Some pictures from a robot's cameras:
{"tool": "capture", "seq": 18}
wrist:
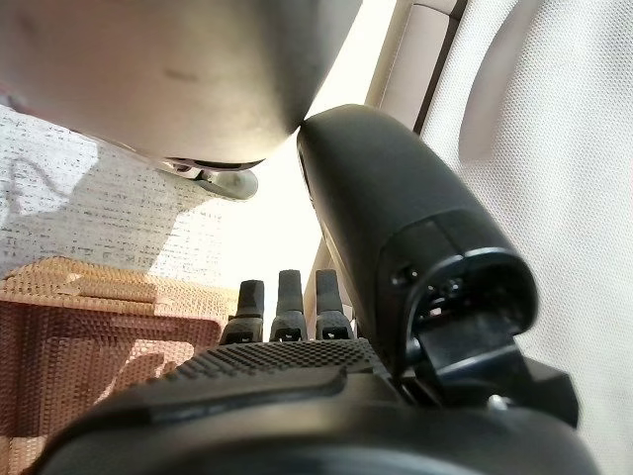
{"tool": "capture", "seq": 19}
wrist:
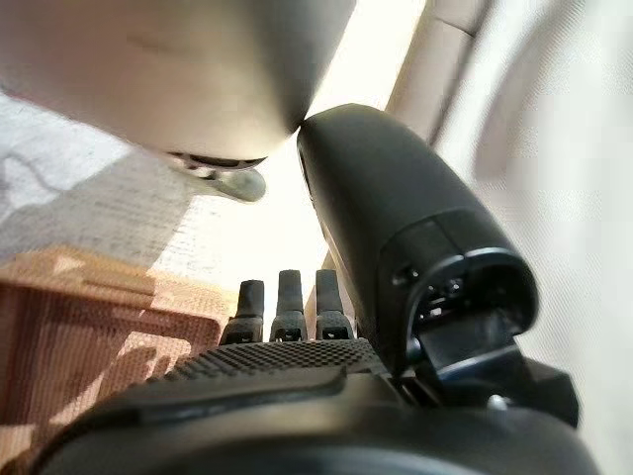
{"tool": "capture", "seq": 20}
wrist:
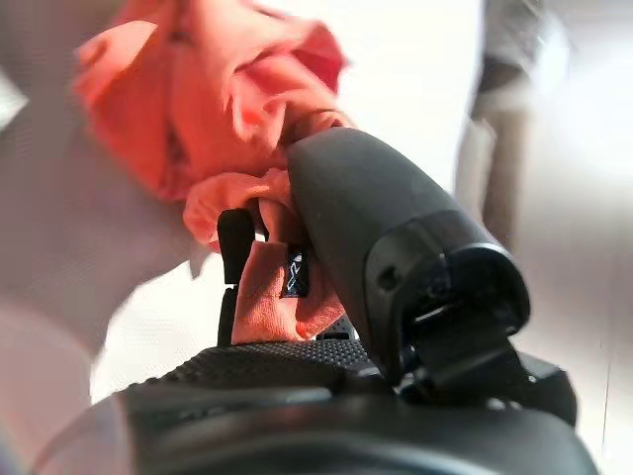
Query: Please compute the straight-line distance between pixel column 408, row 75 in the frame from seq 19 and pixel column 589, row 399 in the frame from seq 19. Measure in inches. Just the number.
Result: 19.0
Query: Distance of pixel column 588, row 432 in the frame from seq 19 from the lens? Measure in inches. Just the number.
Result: 12.0
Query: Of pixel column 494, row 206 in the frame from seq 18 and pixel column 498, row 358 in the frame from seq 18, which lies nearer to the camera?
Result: pixel column 498, row 358 in the frame from seq 18
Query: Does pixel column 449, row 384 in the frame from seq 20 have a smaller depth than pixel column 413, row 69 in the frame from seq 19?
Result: yes
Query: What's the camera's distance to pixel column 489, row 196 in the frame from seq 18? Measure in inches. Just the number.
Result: 13.8
